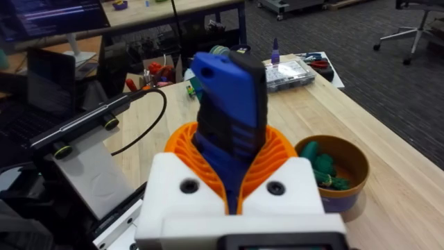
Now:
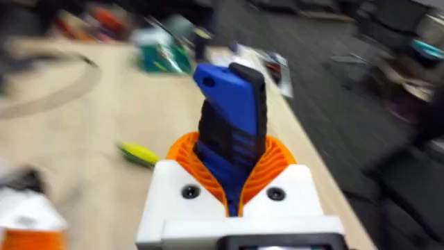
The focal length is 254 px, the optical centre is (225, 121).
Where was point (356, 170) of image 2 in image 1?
out of view
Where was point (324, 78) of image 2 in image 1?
[376, 60]
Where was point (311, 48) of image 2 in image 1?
[352, 36]
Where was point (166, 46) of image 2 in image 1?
hidden
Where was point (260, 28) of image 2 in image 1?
[293, 34]
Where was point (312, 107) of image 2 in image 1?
[372, 92]
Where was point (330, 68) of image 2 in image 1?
[380, 48]
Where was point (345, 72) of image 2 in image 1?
[398, 47]
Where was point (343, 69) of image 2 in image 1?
[395, 45]
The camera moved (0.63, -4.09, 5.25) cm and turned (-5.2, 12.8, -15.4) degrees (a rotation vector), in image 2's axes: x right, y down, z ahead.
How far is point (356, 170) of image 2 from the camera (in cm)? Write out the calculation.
Match in image 1: out of view, so can't triangulate
Depth: about 169.2 cm
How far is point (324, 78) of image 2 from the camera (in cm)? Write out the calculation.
Match in image 1: (376, 60)
Lens distortion: small
Corrected for the turn = (376, 60) rotated by (5.2, -12.8, 15.4) degrees = (322, 75)
Disparity in y = 75 - 78 = -3 px, too small to triangulate
Depth: about 236.4 cm
